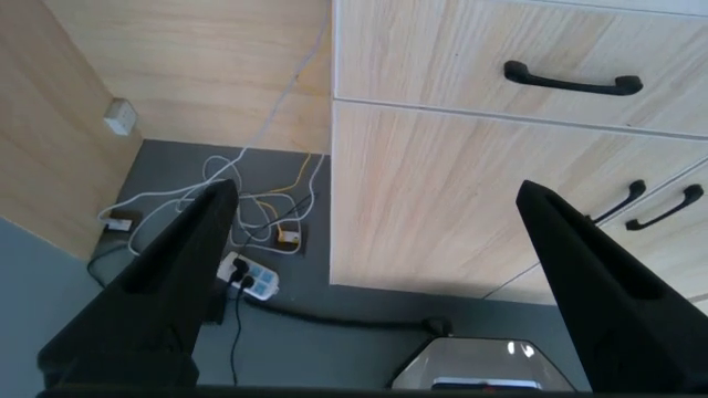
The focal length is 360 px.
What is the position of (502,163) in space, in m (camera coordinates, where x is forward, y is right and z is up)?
(0.478, 0.188, 0.049)

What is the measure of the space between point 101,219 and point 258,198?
443 millimetres

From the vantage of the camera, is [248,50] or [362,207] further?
[248,50]

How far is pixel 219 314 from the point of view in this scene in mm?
978

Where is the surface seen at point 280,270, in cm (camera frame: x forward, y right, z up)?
(106.2, -22.1, -20.1)

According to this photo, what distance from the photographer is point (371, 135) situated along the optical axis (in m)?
0.441

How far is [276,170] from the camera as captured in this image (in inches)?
46.81

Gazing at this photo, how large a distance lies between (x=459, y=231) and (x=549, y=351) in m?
0.630

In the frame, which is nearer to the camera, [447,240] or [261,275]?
[447,240]

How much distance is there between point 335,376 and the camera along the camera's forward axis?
3.131 ft

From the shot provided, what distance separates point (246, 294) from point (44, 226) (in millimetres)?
504

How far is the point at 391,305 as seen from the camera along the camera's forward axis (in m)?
1.046

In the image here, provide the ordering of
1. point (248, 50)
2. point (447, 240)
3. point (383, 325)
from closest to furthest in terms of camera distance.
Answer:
1. point (447, 240)
2. point (248, 50)
3. point (383, 325)

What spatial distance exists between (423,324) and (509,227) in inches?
19.69

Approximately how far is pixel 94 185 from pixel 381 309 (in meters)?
0.870

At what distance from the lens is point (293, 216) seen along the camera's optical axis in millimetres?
1124

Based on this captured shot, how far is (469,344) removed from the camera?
2.737ft

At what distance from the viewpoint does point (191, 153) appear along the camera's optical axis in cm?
119.4

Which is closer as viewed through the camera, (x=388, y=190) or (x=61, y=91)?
(x=388, y=190)

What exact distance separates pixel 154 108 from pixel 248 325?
69.0 centimetres

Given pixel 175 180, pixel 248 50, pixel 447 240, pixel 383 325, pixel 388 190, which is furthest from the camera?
pixel 175 180

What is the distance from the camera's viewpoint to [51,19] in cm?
85.7

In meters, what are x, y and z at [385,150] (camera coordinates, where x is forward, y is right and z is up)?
(0.468, 0.036, 0.063)
